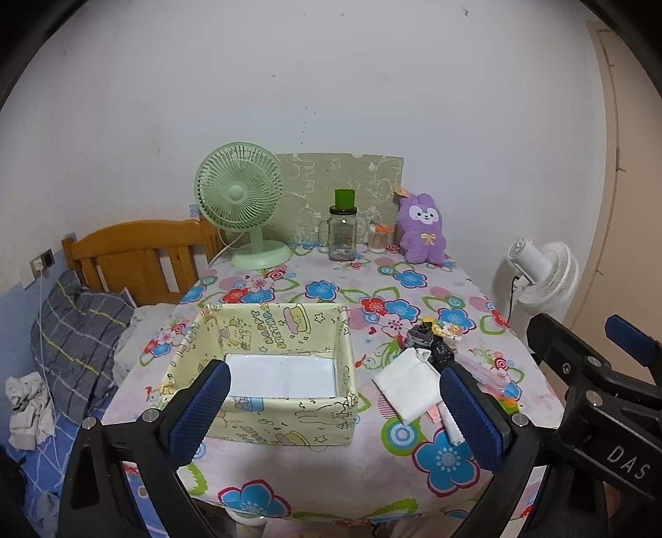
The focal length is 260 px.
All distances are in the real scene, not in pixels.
<question>Calculate the distance from pixel (371,332) to pixel (538,224). Roughly is fine.</question>
<answer>Taking depth into account, pixel (371,332) and pixel (538,224) are 35 in apart.</answer>
<question>Which sits in front relative to the camera, pixel (538,224) or pixel (340,323)?</question>
<answer>Between pixel (538,224) and pixel (340,323), the one that comes first in depth is pixel (340,323).</answer>
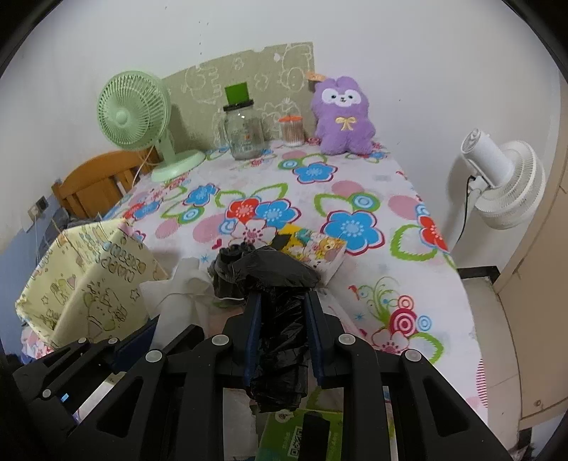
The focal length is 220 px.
<question>Calculate the distance from pixel (349,205) to pixel (309,416). Roughly is fine.</question>
<answer>Taking depth into account, pixel (349,205) and pixel (309,416) are 11 in apart.</answer>
<question>Which sits in front relative to the camera, pixel (235,96) or pixel (453,160)?</question>
<answer>Between pixel (235,96) and pixel (453,160), the one that comes first in depth is pixel (235,96).</answer>
